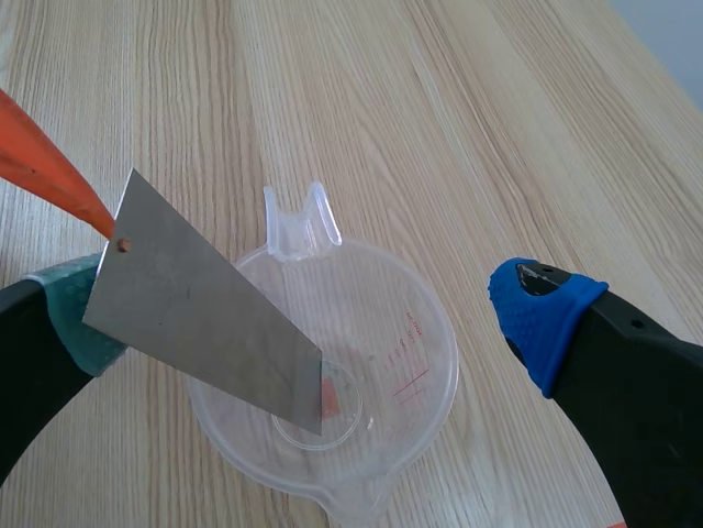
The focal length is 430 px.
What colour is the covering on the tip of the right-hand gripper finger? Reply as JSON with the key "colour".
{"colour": "blue"}
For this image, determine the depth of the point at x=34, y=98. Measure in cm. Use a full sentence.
Seen from the camera, the point at x=34, y=98 lies at a depth of 30.0 cm.
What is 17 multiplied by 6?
102
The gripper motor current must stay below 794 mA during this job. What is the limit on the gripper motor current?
794 mA
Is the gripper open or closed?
It is open
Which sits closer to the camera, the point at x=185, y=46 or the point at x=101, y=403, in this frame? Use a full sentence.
In the depth comparison of the point at x=185, y=46 and the point at x=101, y=403, the closer one is the point at x=101, y=403.
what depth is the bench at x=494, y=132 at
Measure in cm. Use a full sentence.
The photo places the bench at x=494, y=132 at a depth of 33.7 cm.
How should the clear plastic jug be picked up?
Gently, by its handle
